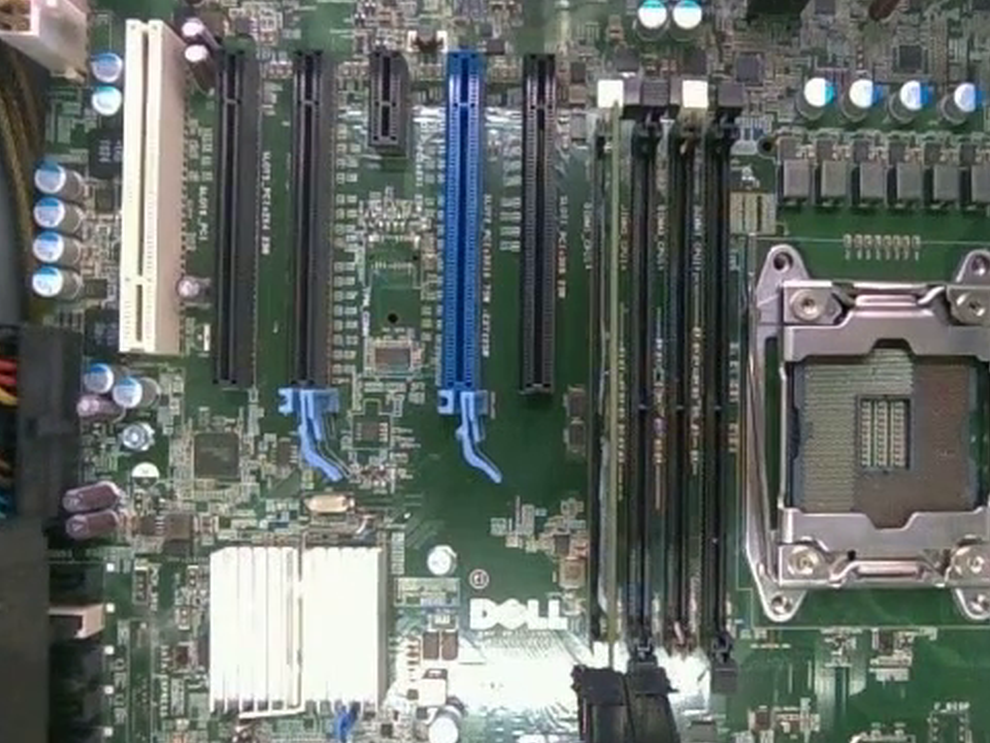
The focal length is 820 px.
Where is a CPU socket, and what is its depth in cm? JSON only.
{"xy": [885, 457], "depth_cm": 22.3}
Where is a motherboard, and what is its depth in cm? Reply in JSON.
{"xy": [683, 289], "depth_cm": 22.3}
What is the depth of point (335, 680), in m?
0.212
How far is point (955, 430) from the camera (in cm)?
22.4
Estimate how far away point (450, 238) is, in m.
0.218
